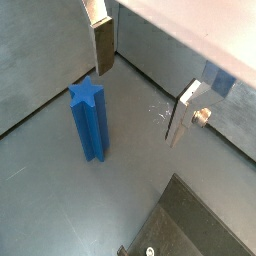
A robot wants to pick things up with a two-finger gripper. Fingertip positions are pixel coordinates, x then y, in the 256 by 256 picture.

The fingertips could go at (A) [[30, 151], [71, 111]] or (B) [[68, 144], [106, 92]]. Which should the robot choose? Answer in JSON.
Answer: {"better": "B", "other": "finger_hits_object"}

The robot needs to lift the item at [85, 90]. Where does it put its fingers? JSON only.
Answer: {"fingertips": [[67, 122], [113, 106]]}

